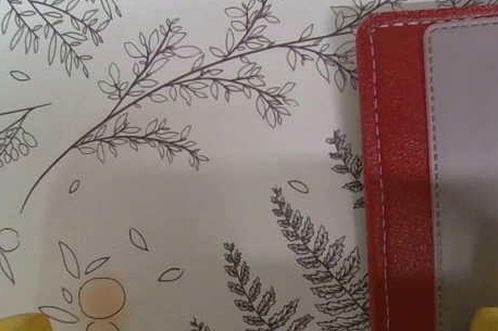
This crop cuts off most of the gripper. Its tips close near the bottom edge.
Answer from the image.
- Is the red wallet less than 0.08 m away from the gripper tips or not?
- Yep.
